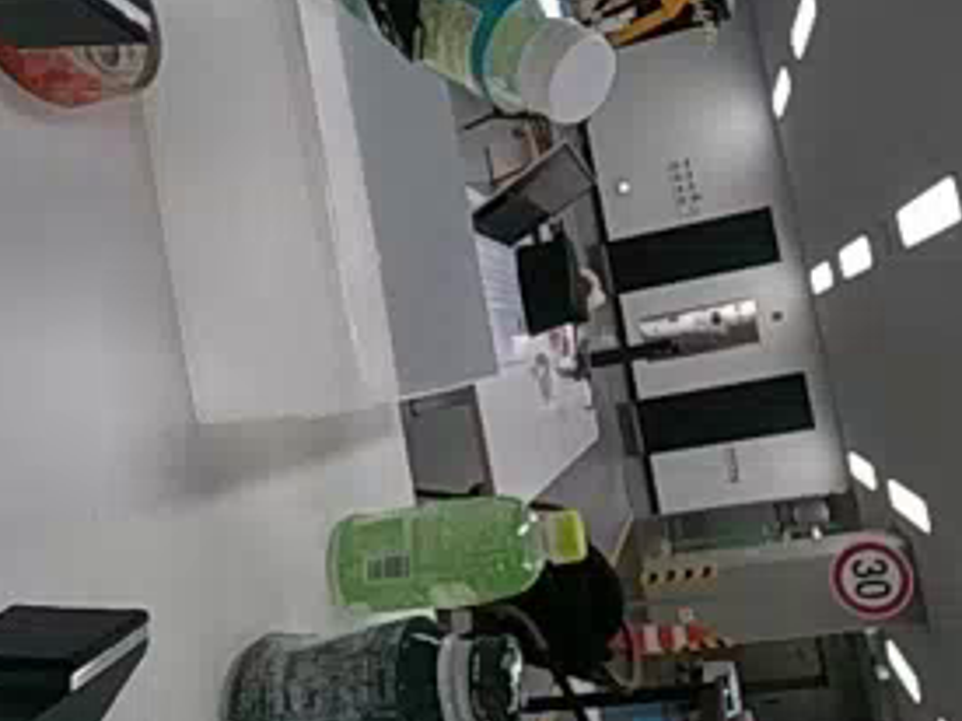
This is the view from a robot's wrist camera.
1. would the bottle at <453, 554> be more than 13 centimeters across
no
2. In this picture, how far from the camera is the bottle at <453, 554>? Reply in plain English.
In this image, the depth of the bottle at <453, 554> is roughly 44.9 centimeters.
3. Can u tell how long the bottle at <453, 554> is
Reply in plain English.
The longest side of the bottle at <453, 554> is approximately 15.8 centimeters.
